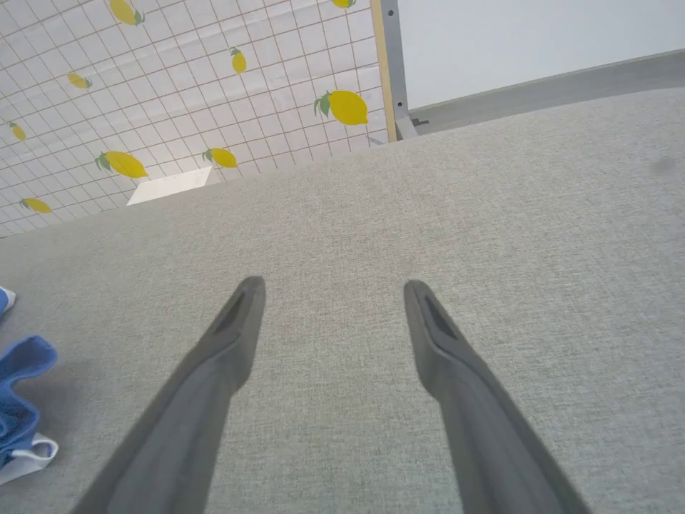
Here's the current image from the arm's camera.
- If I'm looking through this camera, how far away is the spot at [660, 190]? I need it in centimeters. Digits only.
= 24
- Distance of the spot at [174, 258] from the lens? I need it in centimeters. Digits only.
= 29
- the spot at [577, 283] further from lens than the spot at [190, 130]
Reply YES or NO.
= NO
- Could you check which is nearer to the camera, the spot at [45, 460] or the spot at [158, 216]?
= spot at [45, 460]
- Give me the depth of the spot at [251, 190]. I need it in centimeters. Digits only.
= 36
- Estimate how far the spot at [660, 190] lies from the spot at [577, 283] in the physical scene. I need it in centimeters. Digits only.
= 11
